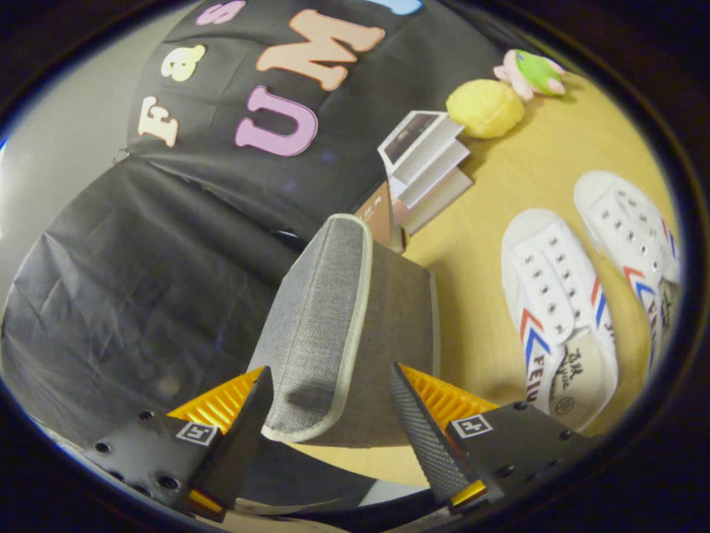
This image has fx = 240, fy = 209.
How far is the surface at (336, 335) from where the picture was taken? -> 173mm
Distance of the surface at (305, 121) from the lens? -> 706mm
Give the depth of the surface at (420, 290) relative to the camera. -> 296mm
distance camera the surface at (494, 213) -> 304mm
From where this photo was taken, how far away is the surface at (302, 404)? -> 137mm
Estimate depth: the surface at (452, 166). -> 366mm
What is the distance between the camera and the surface at (427, 406)? -> 92mm
